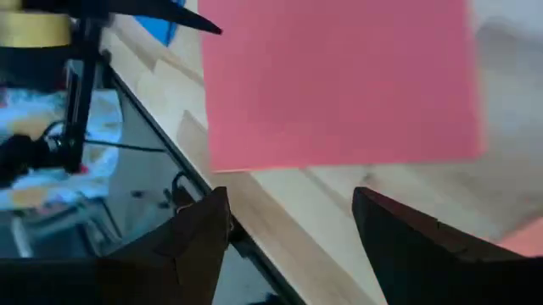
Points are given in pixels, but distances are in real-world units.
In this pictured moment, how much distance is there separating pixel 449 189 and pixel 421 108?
48 millimetres

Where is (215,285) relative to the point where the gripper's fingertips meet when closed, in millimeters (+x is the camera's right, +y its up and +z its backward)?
(-28, -22, 25)

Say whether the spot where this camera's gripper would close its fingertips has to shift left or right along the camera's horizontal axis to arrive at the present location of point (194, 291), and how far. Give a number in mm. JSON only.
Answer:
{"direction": "left", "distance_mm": 29}

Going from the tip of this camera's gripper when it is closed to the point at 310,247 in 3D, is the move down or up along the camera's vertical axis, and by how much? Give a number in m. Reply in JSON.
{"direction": "down", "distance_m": 0.055}

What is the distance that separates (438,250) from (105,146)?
21.92 inches

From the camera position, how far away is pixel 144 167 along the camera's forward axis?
401mm

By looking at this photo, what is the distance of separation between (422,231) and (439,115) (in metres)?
0.110

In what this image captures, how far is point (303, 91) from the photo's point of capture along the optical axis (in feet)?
0.699

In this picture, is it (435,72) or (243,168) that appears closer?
(435,72)

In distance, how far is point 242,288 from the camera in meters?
0.271

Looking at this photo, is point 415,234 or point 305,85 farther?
point 305,85

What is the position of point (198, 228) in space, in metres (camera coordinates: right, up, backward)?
(-0.018, -0.019, -0.069)

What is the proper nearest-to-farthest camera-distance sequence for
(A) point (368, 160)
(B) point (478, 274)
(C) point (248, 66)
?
(B) point (478, 274), (A) point (368, 160), (C) point (248, 66)

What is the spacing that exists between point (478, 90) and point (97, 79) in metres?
0.575

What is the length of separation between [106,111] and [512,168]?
549 mm

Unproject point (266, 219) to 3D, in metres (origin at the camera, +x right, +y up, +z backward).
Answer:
(-0.003, -0.058, -0.244)

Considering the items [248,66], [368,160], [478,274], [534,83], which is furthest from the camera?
[248,66]

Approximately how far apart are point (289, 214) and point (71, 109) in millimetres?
524

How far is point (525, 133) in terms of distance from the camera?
12.9 centimetres

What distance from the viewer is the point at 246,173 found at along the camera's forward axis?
260 millimetres

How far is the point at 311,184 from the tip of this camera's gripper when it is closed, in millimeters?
105

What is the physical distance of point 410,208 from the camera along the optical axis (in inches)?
3.30

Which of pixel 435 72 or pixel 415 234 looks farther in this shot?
pixel 435 72

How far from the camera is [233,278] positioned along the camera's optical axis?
279 millimetres

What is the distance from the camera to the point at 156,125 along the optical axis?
1.226ft

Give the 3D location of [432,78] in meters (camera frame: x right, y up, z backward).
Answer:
(0.091, 0.043, -0.154)

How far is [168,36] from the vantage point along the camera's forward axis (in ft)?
1.118
